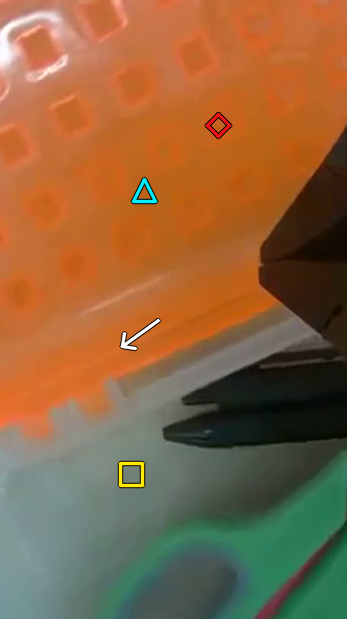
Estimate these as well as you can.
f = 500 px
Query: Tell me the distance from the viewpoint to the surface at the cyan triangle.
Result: The z-distance from the camera to the surface at the cyan triangle is 5.2 inches.
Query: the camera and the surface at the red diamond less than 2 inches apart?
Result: no
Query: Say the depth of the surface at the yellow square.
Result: Relative to the camera, the surface at the yellow square sits at a depth of 5.5 inches.
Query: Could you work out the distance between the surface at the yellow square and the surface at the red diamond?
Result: From the surface at the yellow square to the surface at the red diamond it is 3.8 inches.
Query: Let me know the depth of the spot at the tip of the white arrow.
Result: The spot at the tip of the white arrow is at a depth of 5.3 inches.
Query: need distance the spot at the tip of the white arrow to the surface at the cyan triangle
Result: The surface at the cyan triangle lies at a distance from the spot at the tip of the white arrow of about 1.6 inches.
